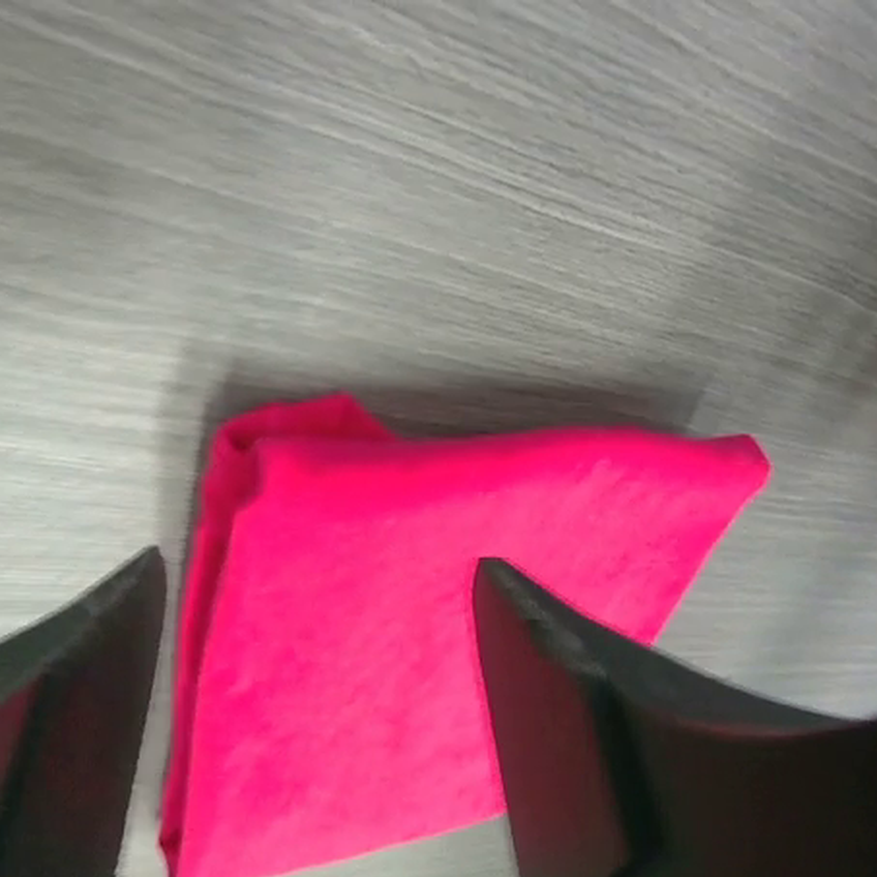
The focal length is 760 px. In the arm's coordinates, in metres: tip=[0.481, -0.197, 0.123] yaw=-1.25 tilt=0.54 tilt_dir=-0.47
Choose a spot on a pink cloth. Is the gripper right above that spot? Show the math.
Pink cloth: pixel (333, 736)
Going straight down, the gripper lands at: (191, 373)
Offset right in the picture ≈ 0.036 m
Offset up in the picture ≈ -0.147 m
Picture right, in the arm's axes = (cos(yaw), sin(yaw)) = (cos(-1.25), sin(-1.25)) = (0.315, -0.949)
Picture up, in the arm's axes = (-sin(yaw), cos(yaw)) = (0.949, 0.315)
Move = offset right · picture right + offset up · picture up = 0.036 · (0.315, -0.949) + (-0.147) · (0.949, 0.315) = (-0.128, -0.080) m
Goal = tip + move = (0.481, -0.197) + (-0.128, -0.080) = (0.353, -0.277) m
Distance to move = √((-0.128)² + (-0.080)²) = 0.151 m
Lined up (within 0.02 m)? 0.151 ≥ 0.02, so no
